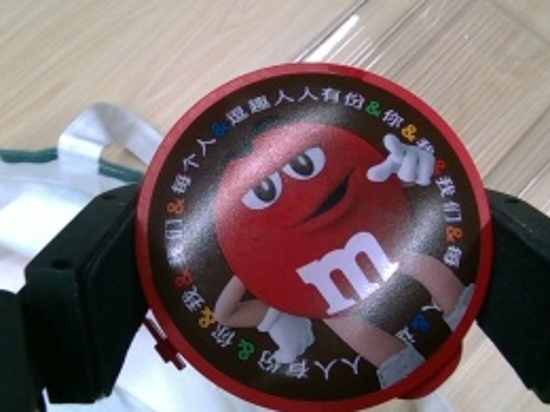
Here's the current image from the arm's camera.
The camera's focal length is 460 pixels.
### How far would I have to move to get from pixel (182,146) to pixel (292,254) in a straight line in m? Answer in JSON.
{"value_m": 0.029}

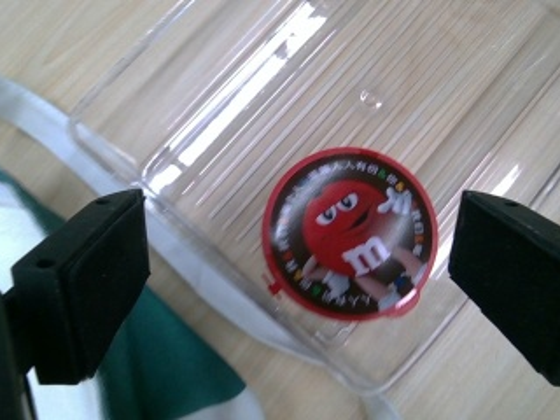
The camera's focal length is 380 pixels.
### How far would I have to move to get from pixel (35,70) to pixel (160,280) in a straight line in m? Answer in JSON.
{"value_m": 0.154}

